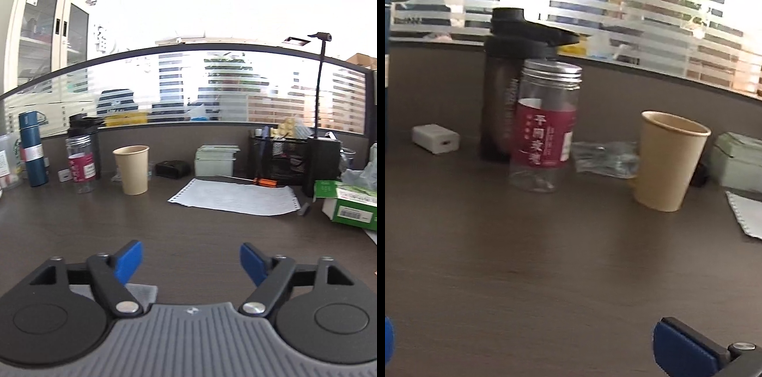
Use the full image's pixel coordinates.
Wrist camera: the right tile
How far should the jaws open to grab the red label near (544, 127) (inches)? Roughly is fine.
About 2 inches across.
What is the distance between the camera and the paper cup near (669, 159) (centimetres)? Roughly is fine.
About 40 centimetres from the camera.
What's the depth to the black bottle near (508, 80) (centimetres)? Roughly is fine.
Roughly 44 centimetres from the viewpoint.
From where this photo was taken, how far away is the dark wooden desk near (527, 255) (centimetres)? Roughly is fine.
Around 32 centimetres.
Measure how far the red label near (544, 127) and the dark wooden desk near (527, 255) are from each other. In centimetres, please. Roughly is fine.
14 centimetres or so.
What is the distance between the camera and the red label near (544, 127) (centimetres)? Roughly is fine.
The depth is 39 centimetres.
